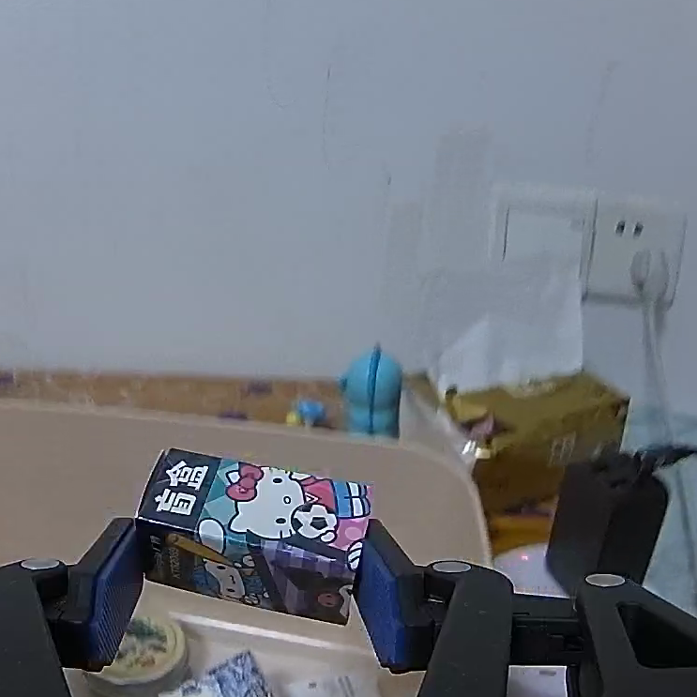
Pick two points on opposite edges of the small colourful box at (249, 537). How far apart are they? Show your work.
Physical size ~ 2.8 cm
Opposite edges: (236, 600), (264, 466)
Size in pixels = sqrt((264 - 236)**2 + (600 - 466)**2) = 137 px
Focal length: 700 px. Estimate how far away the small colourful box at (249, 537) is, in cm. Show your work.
Distance from the camera = focal length * physical size / size in pixels = 700 * 2.8 / 137 = 14.3 cm
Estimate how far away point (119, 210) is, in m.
0.60
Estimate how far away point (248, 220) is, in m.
0.58
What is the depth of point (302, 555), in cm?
12.7
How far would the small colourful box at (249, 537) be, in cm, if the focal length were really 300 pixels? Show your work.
Distance from the camera = focal length * physical size / size in pixels = 300 * 2.8 / 137 = 6.1 cm
